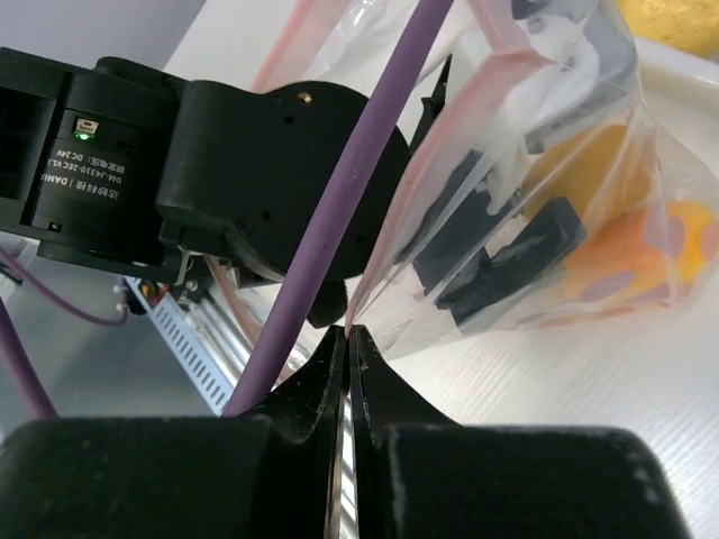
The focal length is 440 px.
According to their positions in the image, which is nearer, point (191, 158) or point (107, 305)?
point (191, 158)

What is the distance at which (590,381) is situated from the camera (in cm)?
33.5

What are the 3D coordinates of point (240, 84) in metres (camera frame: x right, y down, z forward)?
(-0.157, -0.249, 0.578)

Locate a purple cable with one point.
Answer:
(349, 191)

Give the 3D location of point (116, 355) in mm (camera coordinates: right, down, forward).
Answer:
(-329, 111, 591)

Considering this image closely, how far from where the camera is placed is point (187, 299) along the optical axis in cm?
53.6

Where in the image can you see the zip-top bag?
[539, 168]

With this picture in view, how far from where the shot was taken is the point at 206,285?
1.749 ft

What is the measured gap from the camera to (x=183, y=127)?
0.414 ft

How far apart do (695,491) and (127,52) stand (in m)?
0.868

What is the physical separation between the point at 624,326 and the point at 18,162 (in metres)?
0.375

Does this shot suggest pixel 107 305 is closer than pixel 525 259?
No

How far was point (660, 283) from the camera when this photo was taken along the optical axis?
1.000ft

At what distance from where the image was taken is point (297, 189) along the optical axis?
0.438 ft

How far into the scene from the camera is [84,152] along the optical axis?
0.155 meters

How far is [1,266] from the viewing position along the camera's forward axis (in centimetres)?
73.5

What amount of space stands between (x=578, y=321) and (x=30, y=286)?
807 millimetres

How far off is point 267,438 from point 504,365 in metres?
0.362

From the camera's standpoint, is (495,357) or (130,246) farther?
(495,357)
